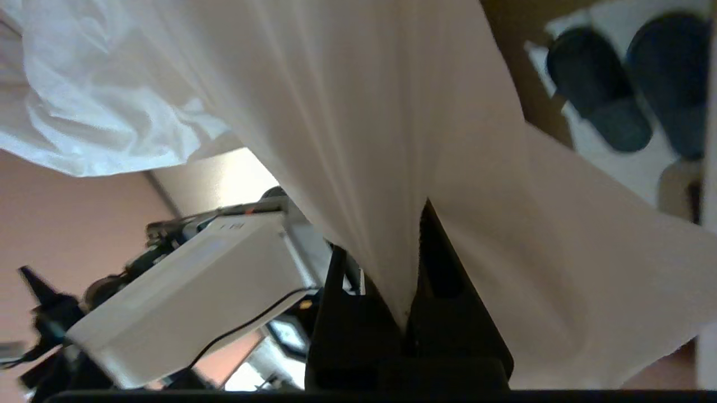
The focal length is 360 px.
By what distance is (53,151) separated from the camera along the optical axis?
0.434 metres

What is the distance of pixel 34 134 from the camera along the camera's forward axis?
0.430 m

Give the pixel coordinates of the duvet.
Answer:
[364, 123]
